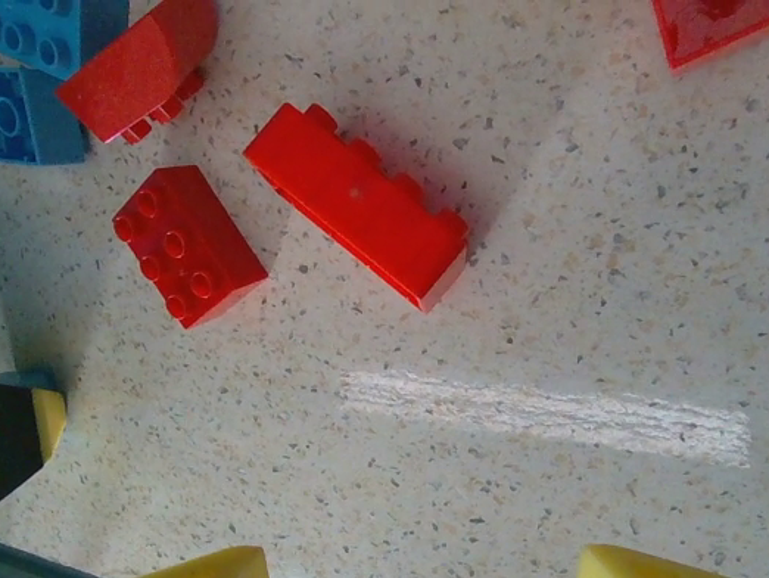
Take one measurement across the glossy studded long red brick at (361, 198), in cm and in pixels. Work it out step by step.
Actual size ≈ 2.2 cm
Opposite edges: (331, 237), (383, 171)
Apparent size = sqrt((383 - 331)^2 + (237 - 171)^2) = 84 px
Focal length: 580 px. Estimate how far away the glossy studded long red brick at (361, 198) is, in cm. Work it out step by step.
Depth = focal length * actual size / apparent size = 580 * 2.2 / 84 = 15.2 cm
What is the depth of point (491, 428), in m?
0.20
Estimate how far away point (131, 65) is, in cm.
16.3
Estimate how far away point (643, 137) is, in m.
0.15
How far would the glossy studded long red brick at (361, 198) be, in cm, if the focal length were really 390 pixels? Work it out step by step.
Depth = focal length * actual size / apparent size = 390 * 2.2 / 84 = 10.2 cm
